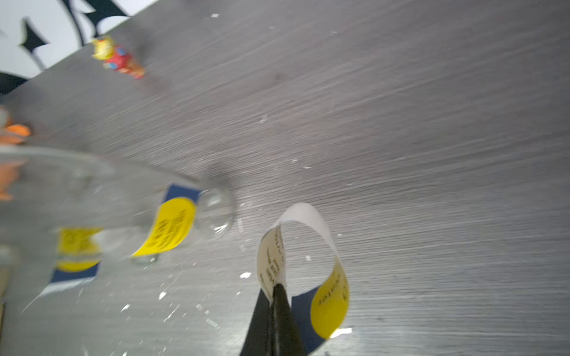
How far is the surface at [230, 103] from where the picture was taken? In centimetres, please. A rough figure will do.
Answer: 30
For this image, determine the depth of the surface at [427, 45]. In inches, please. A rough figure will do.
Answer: 8
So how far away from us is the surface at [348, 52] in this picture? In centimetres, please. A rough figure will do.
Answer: 24
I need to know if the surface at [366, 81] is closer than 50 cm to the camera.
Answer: Yes
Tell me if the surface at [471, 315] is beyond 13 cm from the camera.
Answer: Yes
